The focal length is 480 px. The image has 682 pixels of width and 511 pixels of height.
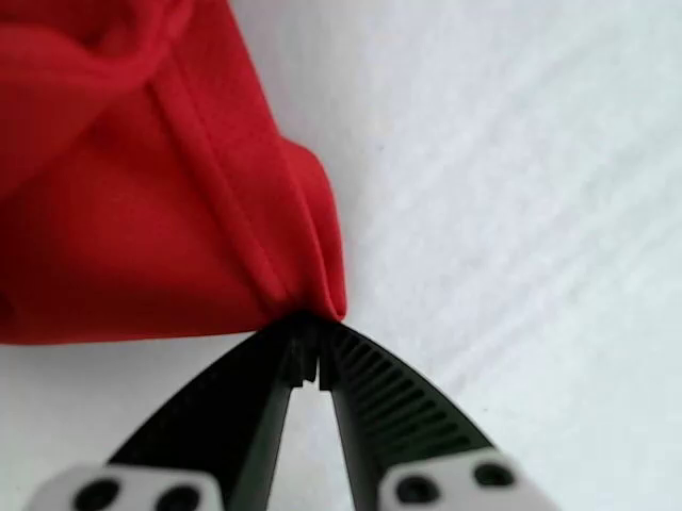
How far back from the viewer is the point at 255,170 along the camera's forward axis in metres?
0.126

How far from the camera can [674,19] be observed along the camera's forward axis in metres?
0.146

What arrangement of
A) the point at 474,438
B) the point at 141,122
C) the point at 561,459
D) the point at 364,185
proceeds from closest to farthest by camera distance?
the point at 474,438 < the point at 141,122 < the point at 364,185 < the point at 561,459

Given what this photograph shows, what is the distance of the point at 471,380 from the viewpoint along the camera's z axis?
0.206 meters

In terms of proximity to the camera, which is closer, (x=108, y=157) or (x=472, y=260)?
(x=108, y=157)

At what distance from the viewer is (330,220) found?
141mm

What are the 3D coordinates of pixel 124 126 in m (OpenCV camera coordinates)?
(-0.053, -0.032, 0.119)

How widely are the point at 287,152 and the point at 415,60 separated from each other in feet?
0.150

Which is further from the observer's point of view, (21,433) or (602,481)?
(602,481)

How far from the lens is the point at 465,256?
0.174 m

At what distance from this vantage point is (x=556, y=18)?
0.140 m

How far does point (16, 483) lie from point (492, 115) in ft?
0.667

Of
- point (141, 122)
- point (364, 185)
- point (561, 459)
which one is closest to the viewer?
point (141, 122)

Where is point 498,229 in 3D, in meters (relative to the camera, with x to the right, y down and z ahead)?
(0.056, -0.010, 0.171)

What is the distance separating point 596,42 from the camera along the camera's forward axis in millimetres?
145

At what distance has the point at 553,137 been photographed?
0.158m

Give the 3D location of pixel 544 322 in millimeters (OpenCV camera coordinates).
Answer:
(83, 27, 196)

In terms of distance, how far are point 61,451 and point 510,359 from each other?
0.173m

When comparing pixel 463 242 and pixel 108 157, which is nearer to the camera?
pixel 108 157

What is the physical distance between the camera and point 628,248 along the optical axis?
0.609 ft

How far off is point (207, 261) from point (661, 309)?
18.8cm

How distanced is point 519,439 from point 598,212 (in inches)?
4.62
